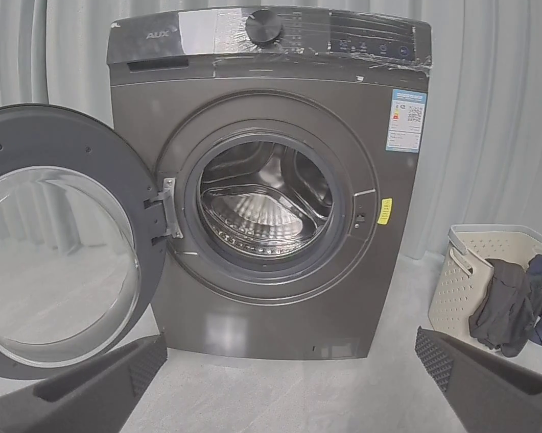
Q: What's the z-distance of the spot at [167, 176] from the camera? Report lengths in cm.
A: That's 50.5 cm.
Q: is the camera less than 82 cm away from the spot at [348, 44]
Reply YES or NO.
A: YES
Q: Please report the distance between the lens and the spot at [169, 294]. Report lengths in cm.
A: 62.0 cm.
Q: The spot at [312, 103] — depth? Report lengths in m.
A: The depth is 0.423 m.
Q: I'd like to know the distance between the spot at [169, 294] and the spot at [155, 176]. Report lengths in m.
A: Just about 0.294 m.
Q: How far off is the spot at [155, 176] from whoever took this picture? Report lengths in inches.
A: Looks like 19.8 in.
